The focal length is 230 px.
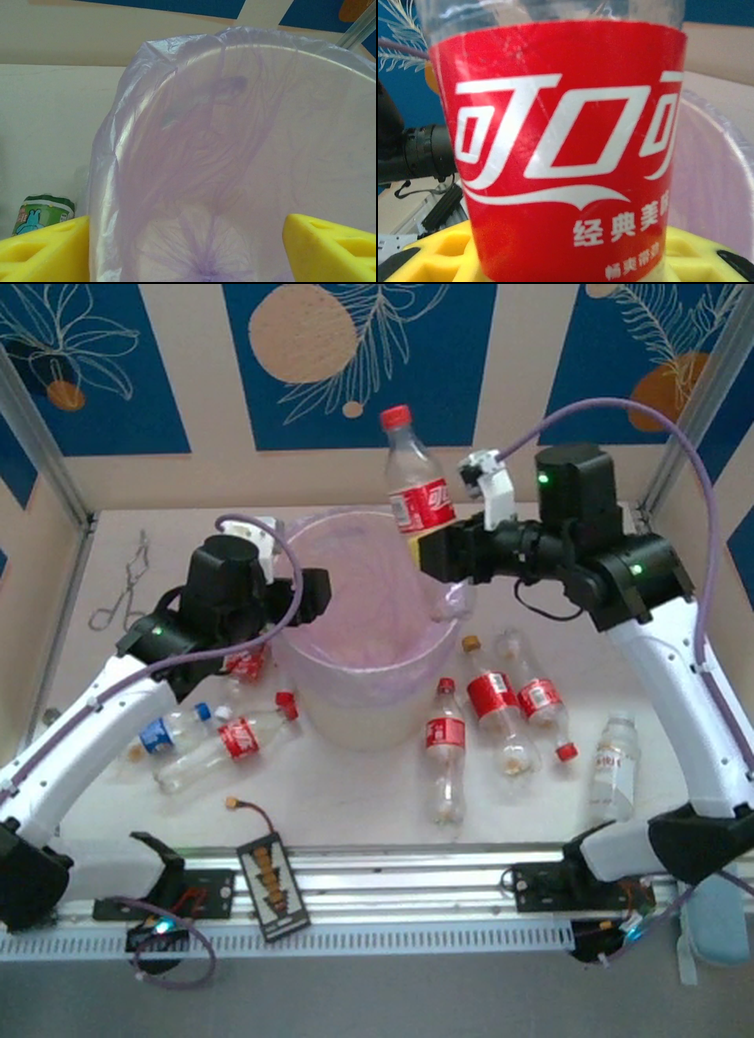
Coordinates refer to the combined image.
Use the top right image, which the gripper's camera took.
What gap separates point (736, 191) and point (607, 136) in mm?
241

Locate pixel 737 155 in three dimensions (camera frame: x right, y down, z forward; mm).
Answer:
(161, 14, 213)

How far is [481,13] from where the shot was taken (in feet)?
0.165

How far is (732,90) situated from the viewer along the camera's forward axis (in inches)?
20.81

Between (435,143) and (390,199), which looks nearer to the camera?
(435,143)

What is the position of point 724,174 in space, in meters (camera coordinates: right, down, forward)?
(0.165, 0.035, 0.237)

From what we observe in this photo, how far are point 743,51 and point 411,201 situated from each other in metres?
1.012

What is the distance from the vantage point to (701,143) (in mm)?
229

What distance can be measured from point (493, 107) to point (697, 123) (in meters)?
0.219

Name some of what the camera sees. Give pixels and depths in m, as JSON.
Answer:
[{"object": "red label", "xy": [566, 147], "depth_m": 0.050}]

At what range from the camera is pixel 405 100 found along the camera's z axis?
62.0 cm

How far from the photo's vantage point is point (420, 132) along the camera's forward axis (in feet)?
0.785

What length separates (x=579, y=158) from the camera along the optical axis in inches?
1.99

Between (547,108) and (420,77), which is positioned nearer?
(547,108)

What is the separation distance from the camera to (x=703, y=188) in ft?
0.868

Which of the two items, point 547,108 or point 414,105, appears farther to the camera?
point 414,105

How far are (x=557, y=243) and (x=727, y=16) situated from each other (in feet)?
1.954

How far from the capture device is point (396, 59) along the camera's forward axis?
57.6 cm
